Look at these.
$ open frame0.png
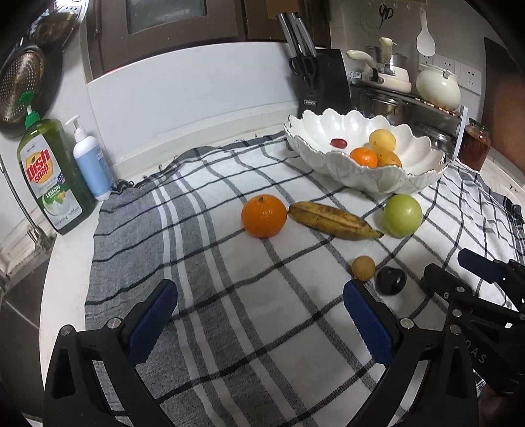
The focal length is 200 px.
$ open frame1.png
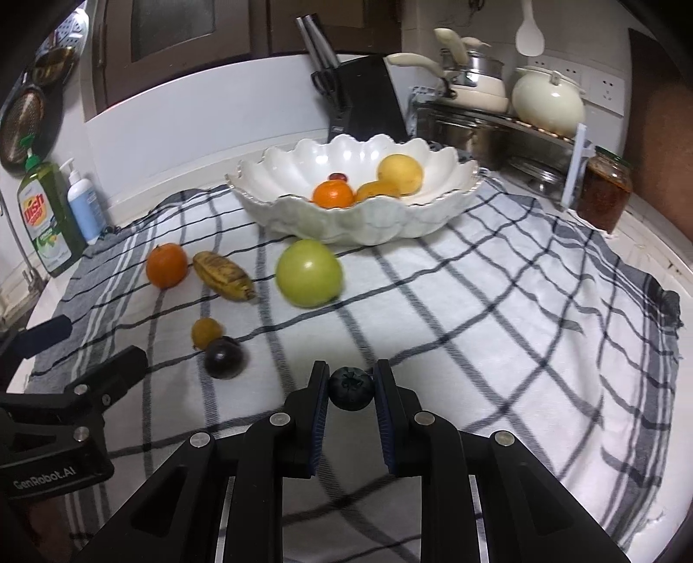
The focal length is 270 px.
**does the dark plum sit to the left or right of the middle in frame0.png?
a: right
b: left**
a: right

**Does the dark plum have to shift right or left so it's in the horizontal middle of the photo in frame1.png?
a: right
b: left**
a: right

